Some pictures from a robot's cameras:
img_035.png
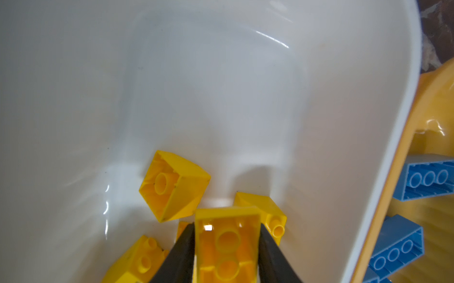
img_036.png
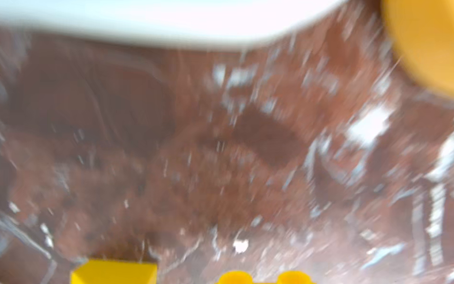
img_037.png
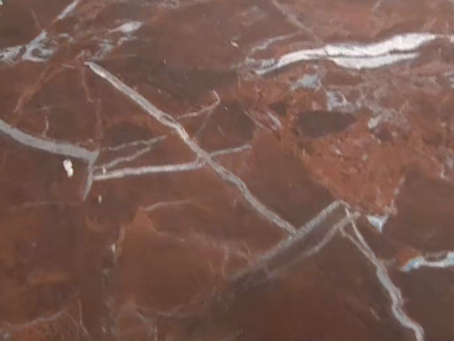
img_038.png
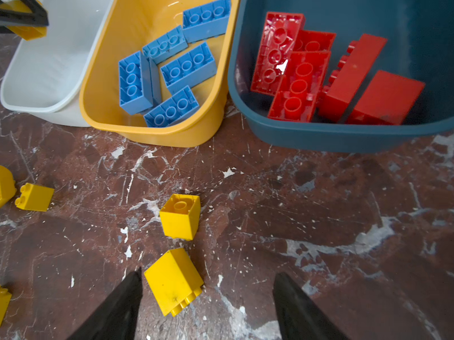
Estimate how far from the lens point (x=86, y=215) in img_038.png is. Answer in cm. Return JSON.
{"estimate_cm": 23.1}

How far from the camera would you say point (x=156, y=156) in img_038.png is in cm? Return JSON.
{"estimate_cm": 23.4}

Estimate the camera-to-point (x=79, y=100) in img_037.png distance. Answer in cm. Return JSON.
{"estimate_cm": 23.9}

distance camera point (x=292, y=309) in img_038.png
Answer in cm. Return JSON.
{"estimate_cm": 7.6}

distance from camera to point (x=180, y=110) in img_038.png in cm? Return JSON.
{"estimate_cm": 21.5}

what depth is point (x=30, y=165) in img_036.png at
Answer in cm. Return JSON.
{"estimate_cm": 15.3}

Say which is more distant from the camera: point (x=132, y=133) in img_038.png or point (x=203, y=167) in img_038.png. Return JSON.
{"estimate": "point (x=203, y=167) in img_038.png"}

